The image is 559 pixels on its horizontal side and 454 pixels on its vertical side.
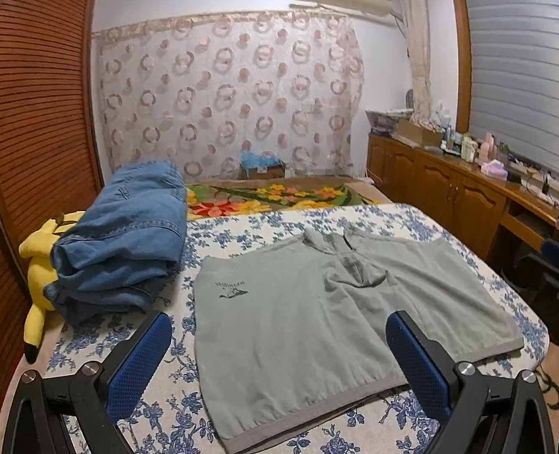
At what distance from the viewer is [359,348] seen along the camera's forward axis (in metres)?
0.23

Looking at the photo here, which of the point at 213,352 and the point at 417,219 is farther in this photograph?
the point at 417,219

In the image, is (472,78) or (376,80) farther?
(376,80)

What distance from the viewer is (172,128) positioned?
1.81m

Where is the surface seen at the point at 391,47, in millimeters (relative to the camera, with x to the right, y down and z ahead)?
(996, -1634, 1768)

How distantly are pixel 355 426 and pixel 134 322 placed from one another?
255 mm

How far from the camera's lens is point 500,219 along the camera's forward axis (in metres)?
0.96

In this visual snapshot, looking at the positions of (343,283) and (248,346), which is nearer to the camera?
(248,346)

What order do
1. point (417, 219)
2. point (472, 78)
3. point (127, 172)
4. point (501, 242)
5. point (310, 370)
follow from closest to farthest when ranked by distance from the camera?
point (310, 370)
point (127, 172)
point (417, 219)
point (501, 242)
point (472, 78)

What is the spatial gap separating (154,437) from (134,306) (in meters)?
0.15

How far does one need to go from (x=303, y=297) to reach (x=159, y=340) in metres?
0.22

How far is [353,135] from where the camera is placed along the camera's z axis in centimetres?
212.6

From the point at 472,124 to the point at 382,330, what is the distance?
78.62 inches

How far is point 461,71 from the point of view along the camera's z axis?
4.261 ft

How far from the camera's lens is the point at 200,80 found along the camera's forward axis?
1692mm

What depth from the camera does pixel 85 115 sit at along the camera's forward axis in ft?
2.78

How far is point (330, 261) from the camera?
0.36 metres

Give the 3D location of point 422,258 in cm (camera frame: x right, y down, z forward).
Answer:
(22.4, 4.7, 36.2)

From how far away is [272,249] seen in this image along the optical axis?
39.0 centimetres

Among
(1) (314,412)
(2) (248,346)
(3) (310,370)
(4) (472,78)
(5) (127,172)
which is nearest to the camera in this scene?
(1) (314,412)

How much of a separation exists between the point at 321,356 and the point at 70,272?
0.28 m

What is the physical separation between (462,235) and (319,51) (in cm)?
171.0

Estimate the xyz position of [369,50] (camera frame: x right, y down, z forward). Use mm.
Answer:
(771, -1541, 1772)
